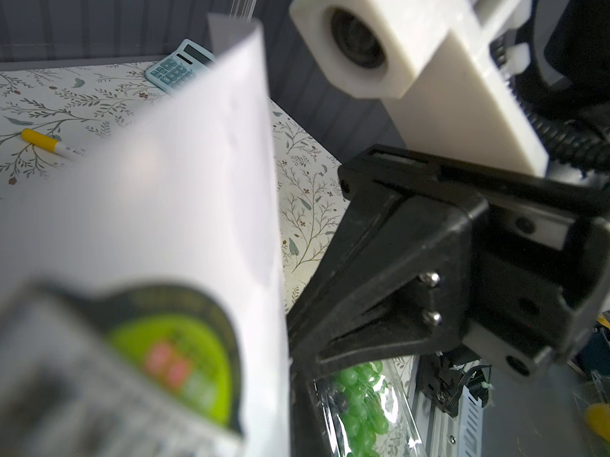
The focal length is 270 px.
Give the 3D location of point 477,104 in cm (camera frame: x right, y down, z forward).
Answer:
(4.8, -3.2, 7.9)

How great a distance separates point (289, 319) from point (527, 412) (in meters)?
0.64

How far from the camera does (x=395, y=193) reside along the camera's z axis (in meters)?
0.11

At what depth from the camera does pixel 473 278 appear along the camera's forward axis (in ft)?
0.33

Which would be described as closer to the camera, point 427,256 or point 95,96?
point 427,256

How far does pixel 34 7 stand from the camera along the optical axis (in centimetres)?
37.1

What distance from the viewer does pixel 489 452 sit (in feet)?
1.36

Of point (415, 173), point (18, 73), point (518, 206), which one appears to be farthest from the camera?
point (18, 73)

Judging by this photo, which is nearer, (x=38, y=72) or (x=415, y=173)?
(x=415, y=173)

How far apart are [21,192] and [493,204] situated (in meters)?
0.42

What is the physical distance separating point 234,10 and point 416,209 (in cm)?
80.3

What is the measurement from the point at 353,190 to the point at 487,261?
0.194 feet

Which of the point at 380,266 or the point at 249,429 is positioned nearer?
the point at 249,429

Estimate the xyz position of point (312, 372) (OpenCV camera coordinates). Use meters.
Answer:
(0.002, 0.050, 0.100)

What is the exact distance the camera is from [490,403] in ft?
1.56

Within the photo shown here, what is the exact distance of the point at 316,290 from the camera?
0.10 metres

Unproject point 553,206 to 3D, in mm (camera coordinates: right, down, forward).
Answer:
(71, -6, 83)

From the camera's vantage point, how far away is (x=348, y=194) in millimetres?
136

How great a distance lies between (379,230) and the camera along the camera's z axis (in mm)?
100

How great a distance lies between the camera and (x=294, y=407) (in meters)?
0.08

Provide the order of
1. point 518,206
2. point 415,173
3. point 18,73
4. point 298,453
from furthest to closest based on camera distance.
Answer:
point 18,73
point 415,173
point 518,206
point 298,453

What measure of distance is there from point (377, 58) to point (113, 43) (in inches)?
25.16
